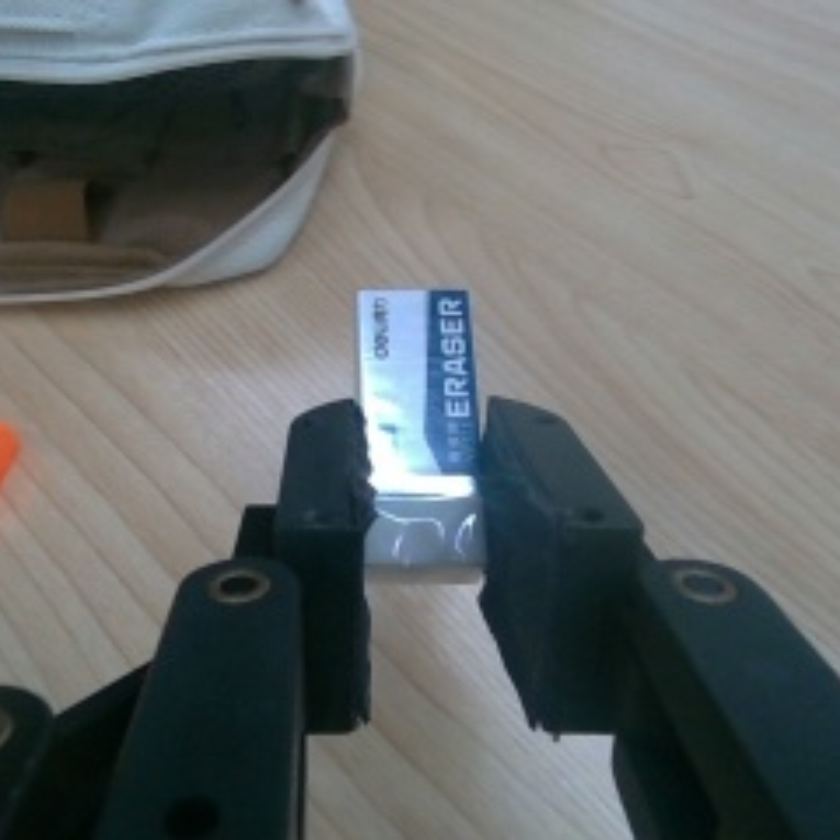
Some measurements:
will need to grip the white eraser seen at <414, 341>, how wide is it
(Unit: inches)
0.5
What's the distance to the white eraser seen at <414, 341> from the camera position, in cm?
9.5
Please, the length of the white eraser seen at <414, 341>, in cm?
3.6
